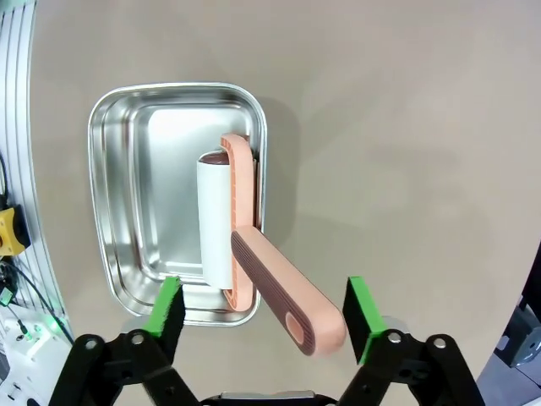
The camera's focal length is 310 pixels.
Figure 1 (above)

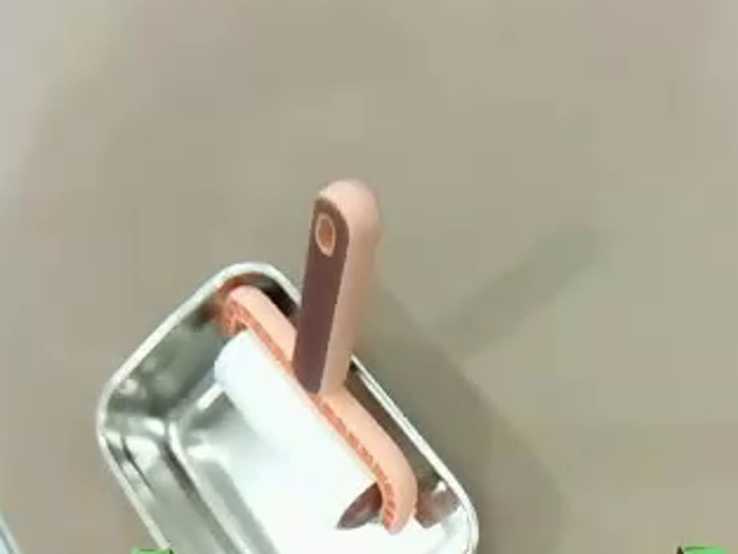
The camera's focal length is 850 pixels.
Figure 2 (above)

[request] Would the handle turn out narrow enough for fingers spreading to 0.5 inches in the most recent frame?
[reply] nope
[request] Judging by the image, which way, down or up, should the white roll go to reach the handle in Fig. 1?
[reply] down
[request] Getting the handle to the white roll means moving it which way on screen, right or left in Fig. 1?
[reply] left
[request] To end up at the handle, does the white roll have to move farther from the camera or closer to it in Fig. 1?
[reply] closer
